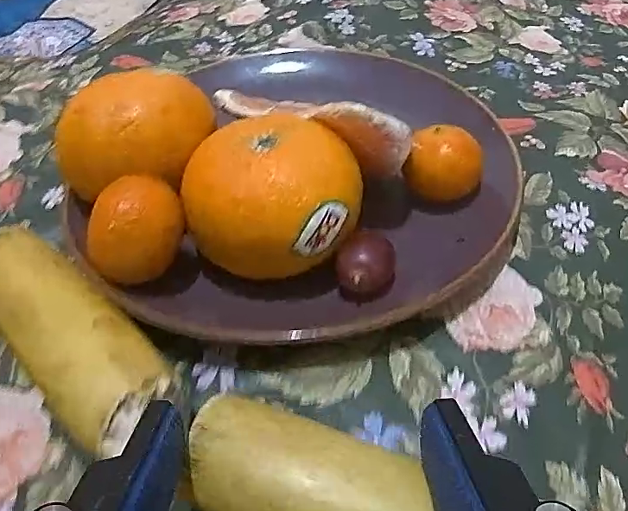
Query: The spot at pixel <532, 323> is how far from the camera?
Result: 17.3cm
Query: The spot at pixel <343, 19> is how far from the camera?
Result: 35.7cm
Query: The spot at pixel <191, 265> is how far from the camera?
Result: 19.6cm
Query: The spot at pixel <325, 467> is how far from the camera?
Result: 11.4cm
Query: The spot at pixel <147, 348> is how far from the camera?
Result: 14.8cm
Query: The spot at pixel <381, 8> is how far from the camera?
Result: 37.5cm
